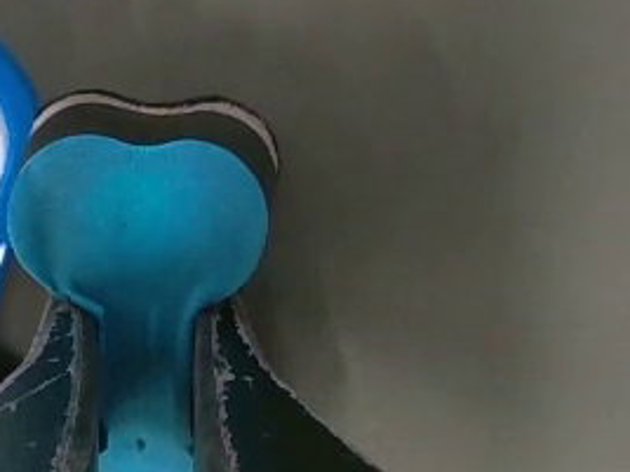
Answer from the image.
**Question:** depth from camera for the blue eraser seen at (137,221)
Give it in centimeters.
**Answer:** Looks like 11.7 cm.

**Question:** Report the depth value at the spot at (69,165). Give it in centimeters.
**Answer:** 11.5 cm.

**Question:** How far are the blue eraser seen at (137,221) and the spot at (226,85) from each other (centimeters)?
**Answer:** 3.7 cm or so.

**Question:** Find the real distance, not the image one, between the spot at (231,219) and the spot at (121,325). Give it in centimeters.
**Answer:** 2.0 cm or so.

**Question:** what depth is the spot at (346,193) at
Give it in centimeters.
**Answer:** It's about 14.5 cm away.

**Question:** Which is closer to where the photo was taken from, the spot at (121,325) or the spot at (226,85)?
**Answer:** The spot at (121,325) is nearer.

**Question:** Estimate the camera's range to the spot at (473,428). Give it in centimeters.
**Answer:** The spot at (473,428) sits about 15.0 cm away.

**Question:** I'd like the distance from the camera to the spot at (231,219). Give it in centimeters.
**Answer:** Depth: 11.9 cm.

